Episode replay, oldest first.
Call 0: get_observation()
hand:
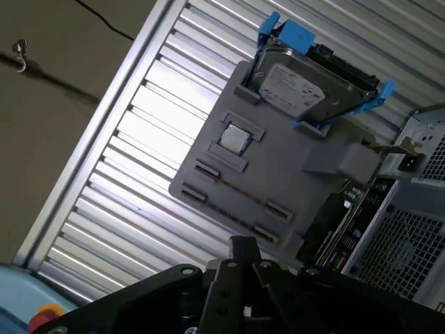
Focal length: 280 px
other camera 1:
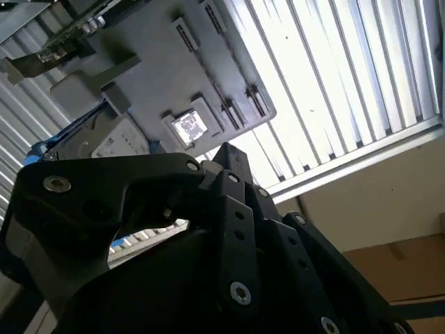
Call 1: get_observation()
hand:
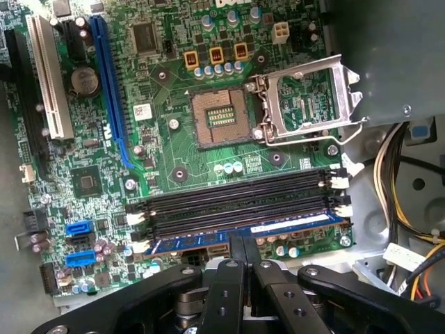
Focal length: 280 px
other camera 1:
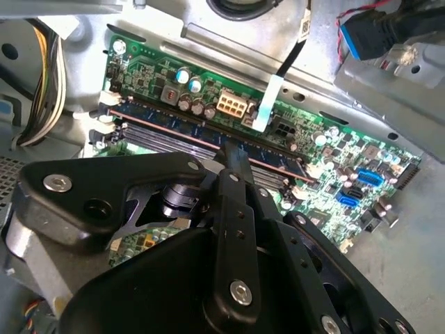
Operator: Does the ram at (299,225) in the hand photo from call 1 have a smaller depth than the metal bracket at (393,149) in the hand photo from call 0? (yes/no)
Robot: yes
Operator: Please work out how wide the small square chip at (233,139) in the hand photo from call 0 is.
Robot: 0.034 meters
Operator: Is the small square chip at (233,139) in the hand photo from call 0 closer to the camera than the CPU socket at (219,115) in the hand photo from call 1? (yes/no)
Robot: no
